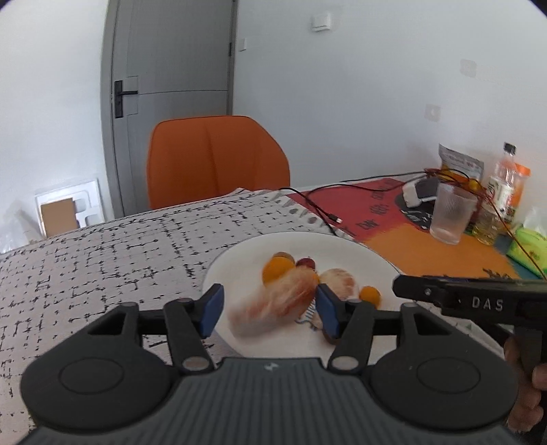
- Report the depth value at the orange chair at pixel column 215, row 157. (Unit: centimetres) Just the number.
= 76.5
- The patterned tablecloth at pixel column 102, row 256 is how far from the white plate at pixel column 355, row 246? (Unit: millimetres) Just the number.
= 344
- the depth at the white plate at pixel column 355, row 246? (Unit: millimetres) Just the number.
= 300
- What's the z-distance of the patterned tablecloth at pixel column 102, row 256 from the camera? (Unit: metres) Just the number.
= 0.304
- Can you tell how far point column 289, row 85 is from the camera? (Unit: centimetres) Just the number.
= 112.2
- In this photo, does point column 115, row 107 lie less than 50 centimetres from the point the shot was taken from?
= No.
